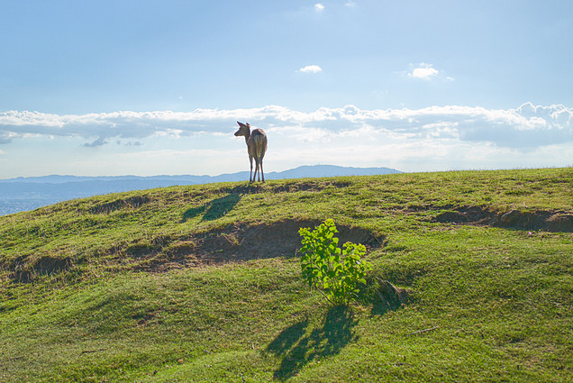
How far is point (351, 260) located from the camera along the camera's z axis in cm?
921

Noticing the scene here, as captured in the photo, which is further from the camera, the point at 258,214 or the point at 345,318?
the point at 258,214

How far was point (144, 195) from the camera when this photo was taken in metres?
21.1

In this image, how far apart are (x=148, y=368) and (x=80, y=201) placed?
57.9 ft

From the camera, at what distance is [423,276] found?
9.92 meters

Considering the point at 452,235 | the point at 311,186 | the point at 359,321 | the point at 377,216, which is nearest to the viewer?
the point at 359,321

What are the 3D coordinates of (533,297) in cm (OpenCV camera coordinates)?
(443, 191, 867)

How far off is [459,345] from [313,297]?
3.25 m

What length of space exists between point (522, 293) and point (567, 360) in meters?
2.09

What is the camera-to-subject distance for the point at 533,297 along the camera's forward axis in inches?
341

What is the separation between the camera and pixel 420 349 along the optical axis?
24.5ft

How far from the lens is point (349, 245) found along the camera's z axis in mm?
9336

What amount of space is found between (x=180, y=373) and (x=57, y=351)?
3.03 metres

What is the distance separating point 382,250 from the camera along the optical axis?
11.9 m

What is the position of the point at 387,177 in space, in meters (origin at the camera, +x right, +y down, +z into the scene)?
(4.41, -0.71, 19.98)

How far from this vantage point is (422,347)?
24.7 ft

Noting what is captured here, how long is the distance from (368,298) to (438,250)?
262cm

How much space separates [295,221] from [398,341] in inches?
280

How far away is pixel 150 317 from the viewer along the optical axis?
9.48 metres

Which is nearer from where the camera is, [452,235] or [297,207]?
[452,235]

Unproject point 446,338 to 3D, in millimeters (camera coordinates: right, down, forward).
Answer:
(2590, 2427, 7757)

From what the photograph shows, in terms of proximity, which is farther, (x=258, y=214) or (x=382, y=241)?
(x=258, y=214)

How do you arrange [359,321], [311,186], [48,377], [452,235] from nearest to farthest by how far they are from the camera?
1. [48,377]
2. [359,321]
3. [452,235]
4. [311,186]
